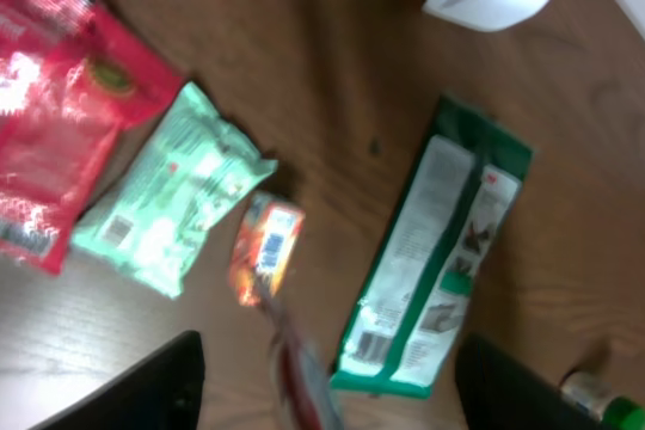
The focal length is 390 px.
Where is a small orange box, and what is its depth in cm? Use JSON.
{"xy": [270, 227], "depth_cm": 26.5}
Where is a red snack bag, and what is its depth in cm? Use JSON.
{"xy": [100, 84], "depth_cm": 22.2}
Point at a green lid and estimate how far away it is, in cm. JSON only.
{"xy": [620, 410], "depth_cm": 50.0}
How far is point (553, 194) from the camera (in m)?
0.451
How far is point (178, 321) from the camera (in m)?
0.309
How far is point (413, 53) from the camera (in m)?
0.335
